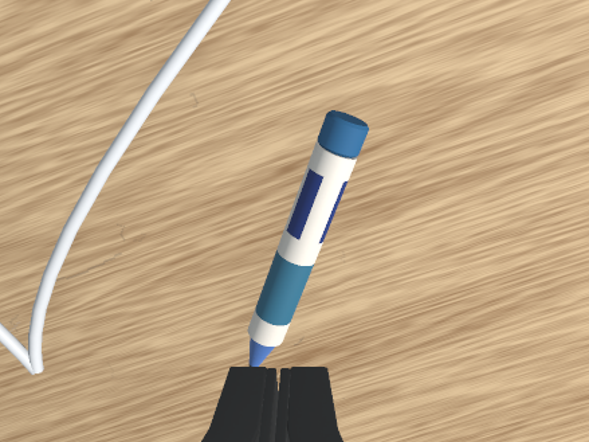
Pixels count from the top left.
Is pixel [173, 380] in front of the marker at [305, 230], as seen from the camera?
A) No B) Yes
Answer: A
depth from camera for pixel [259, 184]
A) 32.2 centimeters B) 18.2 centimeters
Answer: B
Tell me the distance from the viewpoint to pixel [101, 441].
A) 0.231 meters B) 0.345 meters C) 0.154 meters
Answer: A
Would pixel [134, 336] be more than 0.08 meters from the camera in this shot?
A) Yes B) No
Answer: A
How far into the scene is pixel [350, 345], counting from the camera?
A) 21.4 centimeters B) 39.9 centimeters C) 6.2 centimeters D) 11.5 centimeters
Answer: A
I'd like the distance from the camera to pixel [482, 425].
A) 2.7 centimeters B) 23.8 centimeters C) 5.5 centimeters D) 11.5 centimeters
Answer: B
